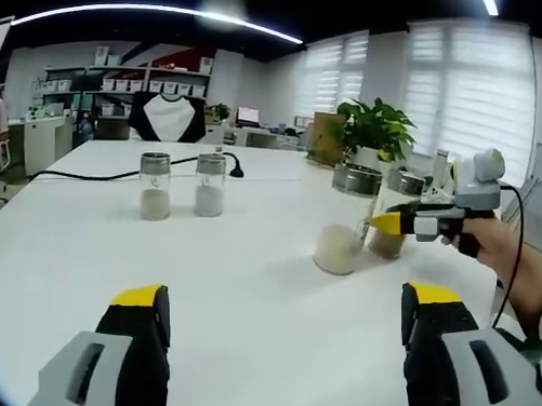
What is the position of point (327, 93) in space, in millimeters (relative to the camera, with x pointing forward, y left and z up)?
(3316, -897, 1776)

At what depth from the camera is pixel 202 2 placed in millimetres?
2479

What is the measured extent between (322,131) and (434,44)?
225.2 centimetres

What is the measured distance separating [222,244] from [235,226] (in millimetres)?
56

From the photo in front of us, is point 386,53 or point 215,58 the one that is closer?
point 386,53

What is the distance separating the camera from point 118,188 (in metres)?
0.367

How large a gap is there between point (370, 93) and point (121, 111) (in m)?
4.538

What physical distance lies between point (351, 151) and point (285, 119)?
143.36 inches

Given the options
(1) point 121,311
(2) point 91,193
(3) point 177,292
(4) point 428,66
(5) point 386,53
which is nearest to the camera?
(1) point 121,311

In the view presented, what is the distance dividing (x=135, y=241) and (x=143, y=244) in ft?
0.042

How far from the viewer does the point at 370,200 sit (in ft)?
0.711

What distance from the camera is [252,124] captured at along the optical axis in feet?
10.637

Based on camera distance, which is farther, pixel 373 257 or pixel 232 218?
pixel 232 218

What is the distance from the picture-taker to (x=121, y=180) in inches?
16.06

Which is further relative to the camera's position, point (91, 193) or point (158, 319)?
point (91, 193)

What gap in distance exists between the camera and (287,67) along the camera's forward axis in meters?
4.205

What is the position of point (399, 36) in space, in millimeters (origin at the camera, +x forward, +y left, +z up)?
(1962, -1604, 2105)

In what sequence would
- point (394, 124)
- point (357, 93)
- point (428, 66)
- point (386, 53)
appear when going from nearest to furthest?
1. point (394, 124)
2. point (428, 66)
3. point (386, 53)
4. point (357, 93)

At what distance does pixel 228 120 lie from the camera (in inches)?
124.05

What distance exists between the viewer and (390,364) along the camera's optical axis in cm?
12.7

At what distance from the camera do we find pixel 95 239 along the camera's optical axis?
0.214 metres

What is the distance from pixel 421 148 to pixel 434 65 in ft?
3.353

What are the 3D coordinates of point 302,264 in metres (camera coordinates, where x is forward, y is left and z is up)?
(0.260, -0.036, -0.072)
